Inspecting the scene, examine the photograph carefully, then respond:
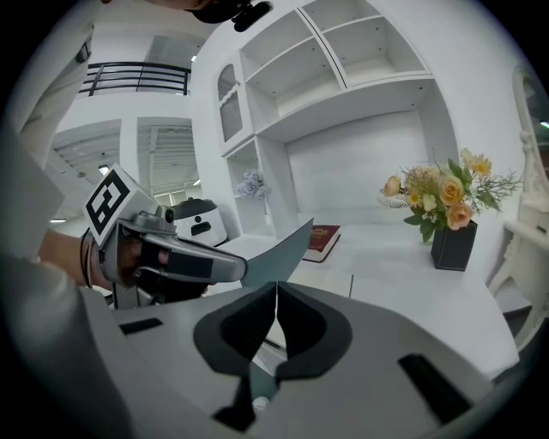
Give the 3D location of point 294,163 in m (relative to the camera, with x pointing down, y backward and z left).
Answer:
(-0.326, -0.717, -0.102)

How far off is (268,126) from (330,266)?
0.569 metres

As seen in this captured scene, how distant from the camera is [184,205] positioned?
88.3 centimetres

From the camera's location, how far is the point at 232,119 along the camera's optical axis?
575 mm

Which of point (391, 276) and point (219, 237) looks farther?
point (219, 237)

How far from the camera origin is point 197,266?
10.4cm

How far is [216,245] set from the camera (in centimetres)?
105.4

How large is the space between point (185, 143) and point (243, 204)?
3.004 m

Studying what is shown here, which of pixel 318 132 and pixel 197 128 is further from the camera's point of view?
pixel 197 128

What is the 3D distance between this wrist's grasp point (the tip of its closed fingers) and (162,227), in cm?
13.8

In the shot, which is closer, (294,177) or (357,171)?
(357,171)

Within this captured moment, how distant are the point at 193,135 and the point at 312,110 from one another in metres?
1.919

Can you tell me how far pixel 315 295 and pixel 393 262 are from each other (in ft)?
1.150

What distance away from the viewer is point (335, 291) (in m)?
0.243

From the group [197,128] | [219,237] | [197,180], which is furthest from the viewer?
[197,180]

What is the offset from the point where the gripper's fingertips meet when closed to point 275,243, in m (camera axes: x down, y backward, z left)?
(0.059, -0.472, -0.001)

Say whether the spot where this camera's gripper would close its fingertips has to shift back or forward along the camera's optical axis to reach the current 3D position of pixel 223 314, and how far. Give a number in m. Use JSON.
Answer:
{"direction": "back", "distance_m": 0.051}

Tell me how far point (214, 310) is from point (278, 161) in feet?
2.267

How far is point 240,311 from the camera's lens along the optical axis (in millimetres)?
61

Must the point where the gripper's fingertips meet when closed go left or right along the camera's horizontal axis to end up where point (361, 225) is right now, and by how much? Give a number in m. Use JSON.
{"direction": "right", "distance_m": 0.411}

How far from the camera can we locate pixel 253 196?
56.8cm

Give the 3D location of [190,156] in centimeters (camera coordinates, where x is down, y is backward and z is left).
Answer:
(-181.2, -311.9, 248.7)

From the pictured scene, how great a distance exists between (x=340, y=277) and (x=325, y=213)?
456mm

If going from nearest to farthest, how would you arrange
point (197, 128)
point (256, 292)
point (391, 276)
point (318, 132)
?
point (256, 292) → point (391, 276) → point (318, 132) → point (197, 128)

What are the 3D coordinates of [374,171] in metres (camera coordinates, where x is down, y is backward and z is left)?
(-0.218, -0.486, -0.440)

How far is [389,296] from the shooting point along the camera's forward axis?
0.617 ft

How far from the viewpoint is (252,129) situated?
0.510 metres
